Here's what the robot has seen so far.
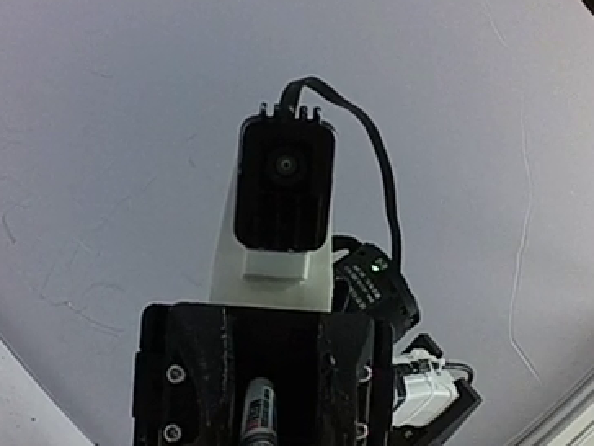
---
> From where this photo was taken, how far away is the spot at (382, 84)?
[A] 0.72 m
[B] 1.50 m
A
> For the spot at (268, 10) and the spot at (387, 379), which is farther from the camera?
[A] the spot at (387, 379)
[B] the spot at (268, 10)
B
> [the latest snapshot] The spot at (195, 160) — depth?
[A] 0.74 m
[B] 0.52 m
A
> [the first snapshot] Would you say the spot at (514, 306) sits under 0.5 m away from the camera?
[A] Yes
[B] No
B
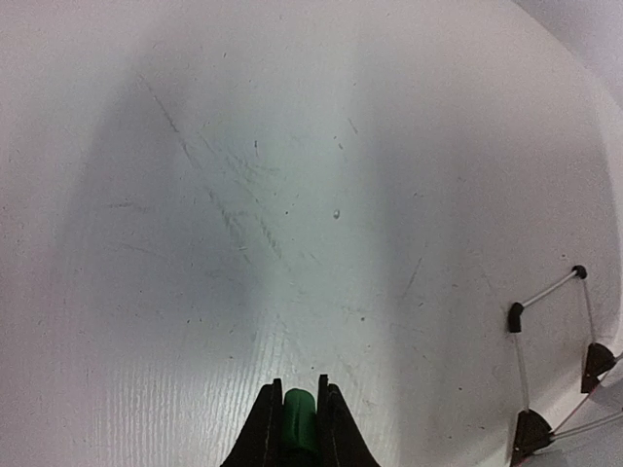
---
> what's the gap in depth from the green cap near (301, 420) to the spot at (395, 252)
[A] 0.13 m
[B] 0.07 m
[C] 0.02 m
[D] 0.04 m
A
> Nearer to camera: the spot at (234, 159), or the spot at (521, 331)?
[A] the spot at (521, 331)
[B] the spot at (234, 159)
B
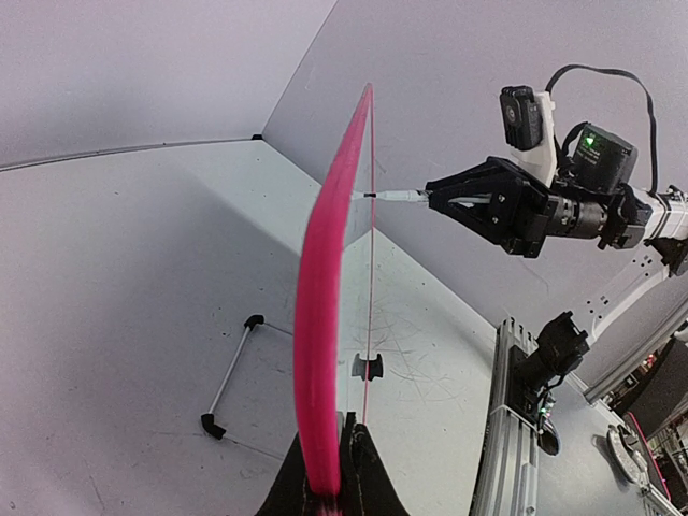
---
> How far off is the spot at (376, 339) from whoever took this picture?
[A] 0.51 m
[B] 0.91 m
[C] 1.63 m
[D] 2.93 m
A
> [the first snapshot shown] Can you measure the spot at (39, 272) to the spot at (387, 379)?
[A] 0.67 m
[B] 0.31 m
A
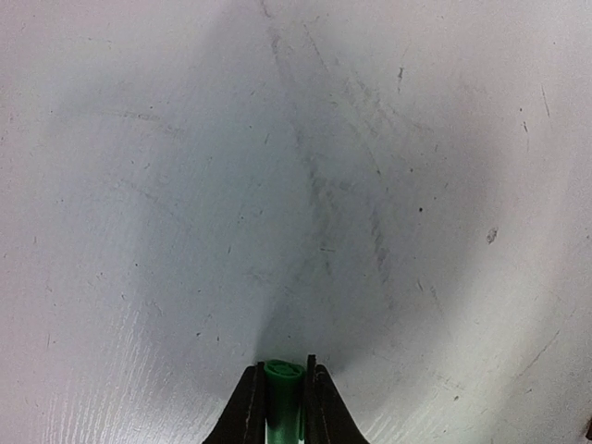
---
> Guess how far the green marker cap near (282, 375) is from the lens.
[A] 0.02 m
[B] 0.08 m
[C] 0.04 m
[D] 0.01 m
B
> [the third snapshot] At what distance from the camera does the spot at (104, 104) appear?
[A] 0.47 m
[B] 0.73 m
A
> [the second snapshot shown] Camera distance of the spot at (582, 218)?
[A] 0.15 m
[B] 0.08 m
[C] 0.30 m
C
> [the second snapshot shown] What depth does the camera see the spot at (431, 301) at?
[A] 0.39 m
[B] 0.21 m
B
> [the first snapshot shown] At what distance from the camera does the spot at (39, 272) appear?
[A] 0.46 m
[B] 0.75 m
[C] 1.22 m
B
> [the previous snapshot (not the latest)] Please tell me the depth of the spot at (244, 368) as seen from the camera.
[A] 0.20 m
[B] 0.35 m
B
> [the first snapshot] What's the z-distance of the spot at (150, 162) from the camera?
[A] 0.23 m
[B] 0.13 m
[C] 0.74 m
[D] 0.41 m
C
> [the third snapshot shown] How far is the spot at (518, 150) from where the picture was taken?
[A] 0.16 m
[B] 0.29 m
B
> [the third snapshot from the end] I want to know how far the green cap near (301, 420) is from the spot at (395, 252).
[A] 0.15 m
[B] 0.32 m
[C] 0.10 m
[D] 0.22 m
A
